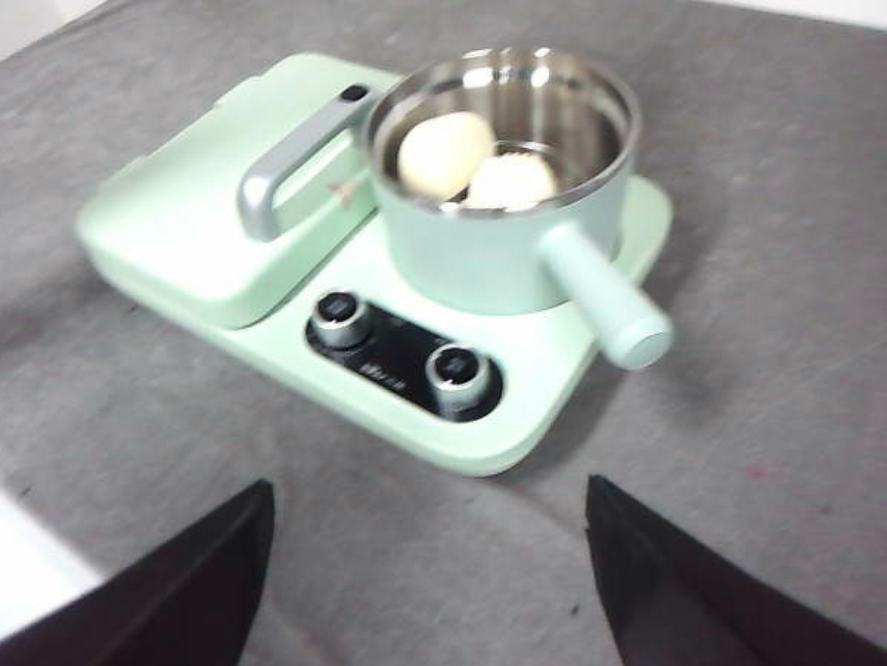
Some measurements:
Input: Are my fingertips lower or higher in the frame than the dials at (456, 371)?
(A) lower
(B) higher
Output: (A) lower
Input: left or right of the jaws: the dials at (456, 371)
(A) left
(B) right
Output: (B) right
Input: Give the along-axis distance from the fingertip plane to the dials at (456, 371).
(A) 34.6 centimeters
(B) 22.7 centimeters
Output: (B) 22.7 centimeters
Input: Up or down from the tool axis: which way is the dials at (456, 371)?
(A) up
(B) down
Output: (B) down
